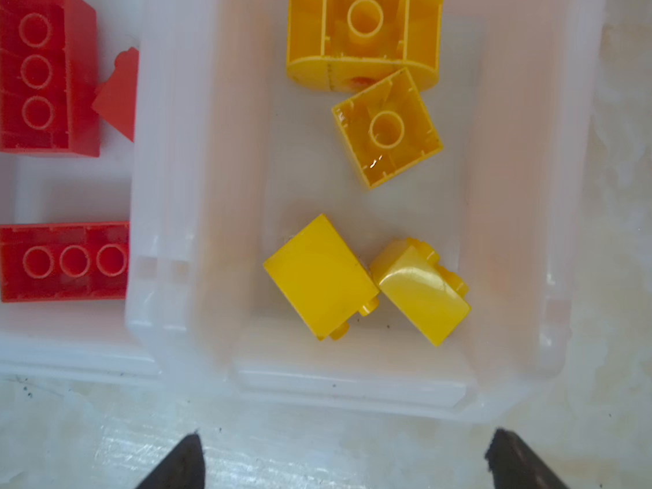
**Question:** If the picture loses rows of pixels from its bottom, does the yellow lego at pixel 317,271 outlast the glossy red square plastic brick at pixel 47,57?
[A] yes [B] no
**Answer:** [B]

**Question:** Which direction, left or right, in the image should the glossy red square plastic brick at pixel 47,57 be carried to place it onto the yellow lego at pixel 317,271?
[A] left [B] right
**Answer:** [B]

**Question:** After mirroring the image left-to-right, which would appear higher, the glossy red square plastic brick at pixel 47,57 or the yellow lego at pixel 317,271?
[A] the glossy red square plastic brick [B] the yellow lego
**Answer:** [A]

**Question:** If the glossy red square plastic brick at pixel 47,57 and the yellow lego at pixel 317,271 got mixed up and traded places, where would the yellow lego at pixel 317,271 sit relative to the glossy red square plastic brick at pixel 47,57 afterward, left or right?
[A] left [B] right
**Answer:** [A]

